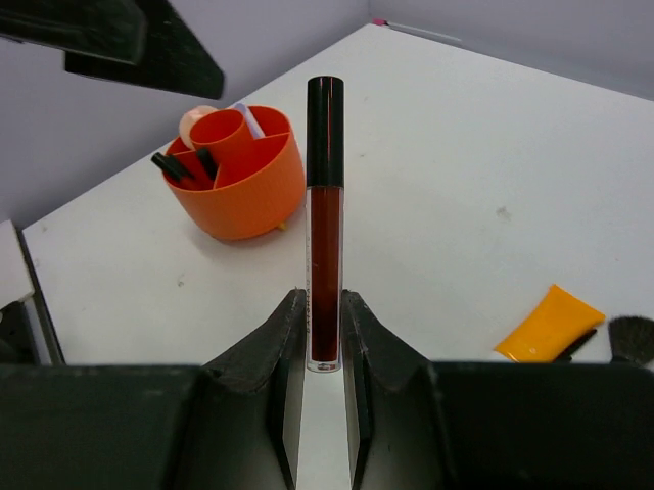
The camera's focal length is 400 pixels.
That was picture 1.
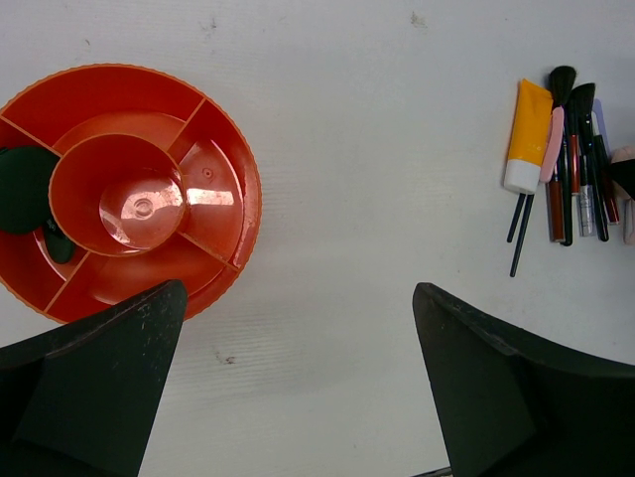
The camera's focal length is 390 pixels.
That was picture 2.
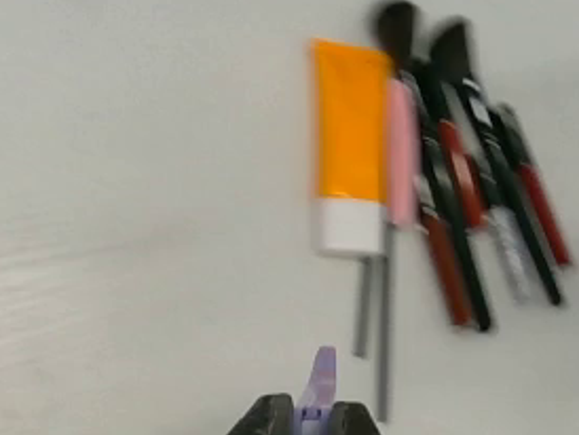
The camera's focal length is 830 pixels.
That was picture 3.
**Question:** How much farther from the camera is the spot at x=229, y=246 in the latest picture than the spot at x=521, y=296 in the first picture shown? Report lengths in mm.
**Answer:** 65 millimeters.

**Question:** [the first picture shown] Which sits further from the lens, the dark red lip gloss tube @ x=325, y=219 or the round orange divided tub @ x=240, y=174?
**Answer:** The round orange divided tub.

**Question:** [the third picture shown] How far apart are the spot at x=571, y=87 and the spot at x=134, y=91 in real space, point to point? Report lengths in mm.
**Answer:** Approx. 266 millimeters.

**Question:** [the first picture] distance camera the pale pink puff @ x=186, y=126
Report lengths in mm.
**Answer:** Approx. 457 millimeters.

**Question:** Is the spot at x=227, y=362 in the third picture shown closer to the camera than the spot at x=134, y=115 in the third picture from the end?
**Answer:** Yes.

